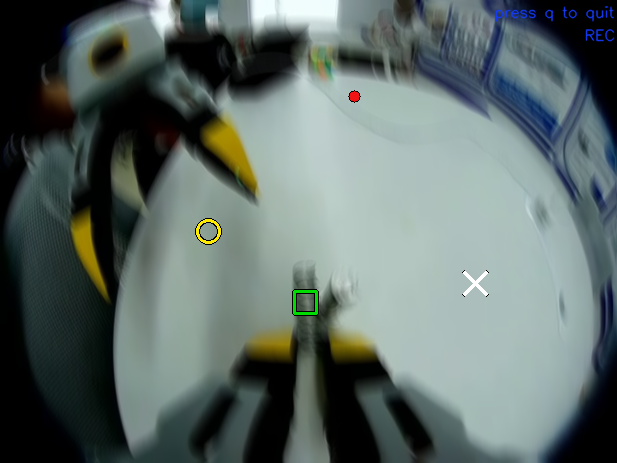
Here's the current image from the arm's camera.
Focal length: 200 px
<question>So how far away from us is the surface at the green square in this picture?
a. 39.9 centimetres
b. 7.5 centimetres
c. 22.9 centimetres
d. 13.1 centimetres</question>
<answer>d</answer>
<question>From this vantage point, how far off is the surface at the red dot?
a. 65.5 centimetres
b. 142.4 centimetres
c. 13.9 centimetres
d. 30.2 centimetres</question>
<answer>d</answer>
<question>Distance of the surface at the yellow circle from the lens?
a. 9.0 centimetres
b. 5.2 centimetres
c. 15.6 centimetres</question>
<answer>c</answer>
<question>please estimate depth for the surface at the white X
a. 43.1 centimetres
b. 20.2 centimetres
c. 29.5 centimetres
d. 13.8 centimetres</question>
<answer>d</answer>
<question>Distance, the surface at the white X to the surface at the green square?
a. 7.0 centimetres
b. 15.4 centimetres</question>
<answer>b</answer>
